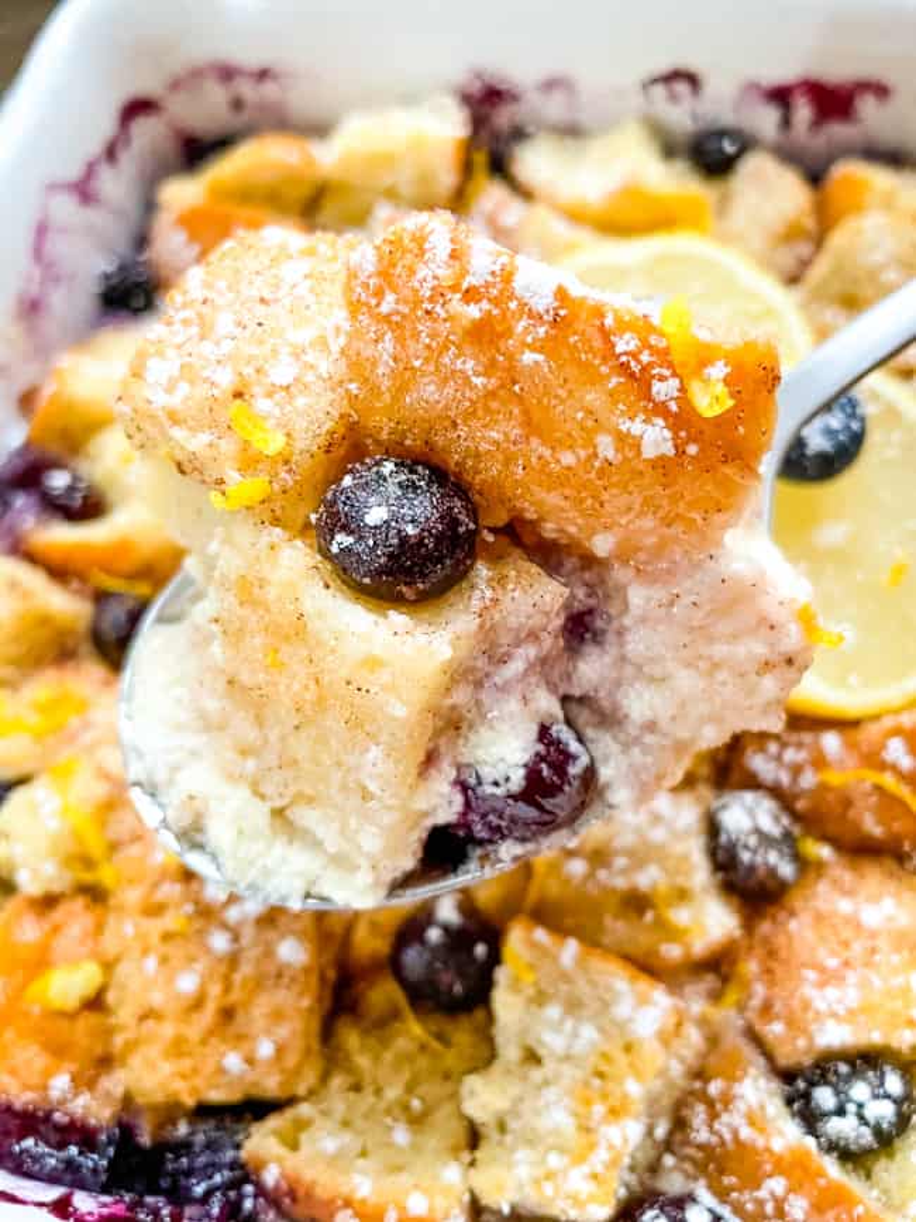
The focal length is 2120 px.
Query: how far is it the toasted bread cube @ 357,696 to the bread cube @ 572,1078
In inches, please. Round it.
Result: About 2 inches.
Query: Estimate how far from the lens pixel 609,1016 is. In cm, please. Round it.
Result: About 23 centimetres.
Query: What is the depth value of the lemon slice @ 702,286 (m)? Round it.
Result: About 0.26 metres.
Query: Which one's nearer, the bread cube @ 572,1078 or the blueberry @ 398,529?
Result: The blueberry.
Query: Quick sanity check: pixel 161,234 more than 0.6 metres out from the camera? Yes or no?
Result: No.
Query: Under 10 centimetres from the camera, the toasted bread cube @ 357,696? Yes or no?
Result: No.
